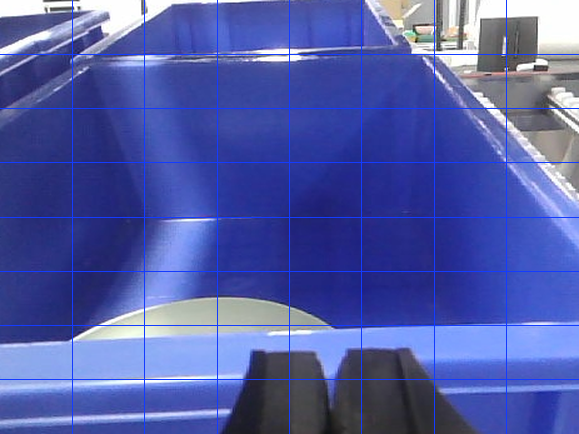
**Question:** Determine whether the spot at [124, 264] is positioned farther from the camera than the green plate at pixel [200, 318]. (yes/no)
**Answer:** Yes.

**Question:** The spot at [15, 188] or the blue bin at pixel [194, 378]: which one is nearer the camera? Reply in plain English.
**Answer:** From the camera's viewpoint, the closer of the spot at [15, 188] and the blue bin at pixel [194, 378] is the blue bin at pixel [194, 378].

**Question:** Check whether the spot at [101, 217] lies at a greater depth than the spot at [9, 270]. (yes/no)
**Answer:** Yes.

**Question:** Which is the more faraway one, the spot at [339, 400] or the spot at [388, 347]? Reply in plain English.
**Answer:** Between the spot at [339, 400] and the spot at [388, 347], the object deeper in the scene is the spot at [388, 347].

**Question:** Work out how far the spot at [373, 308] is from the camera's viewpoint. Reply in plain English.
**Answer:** Along the camera's viewing axis, the spot at [373, 308] is 491 millimetres out.

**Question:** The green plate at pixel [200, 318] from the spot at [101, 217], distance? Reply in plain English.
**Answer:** The distance of the green plate at pixel [200, 318] from the spot at [101, 217] is about 196 millimetres.

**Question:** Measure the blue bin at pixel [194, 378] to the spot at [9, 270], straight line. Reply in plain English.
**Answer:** The blue bin at pixel [194, 378] and the spot at [9, 270] sit about 293 millimetres from each other.

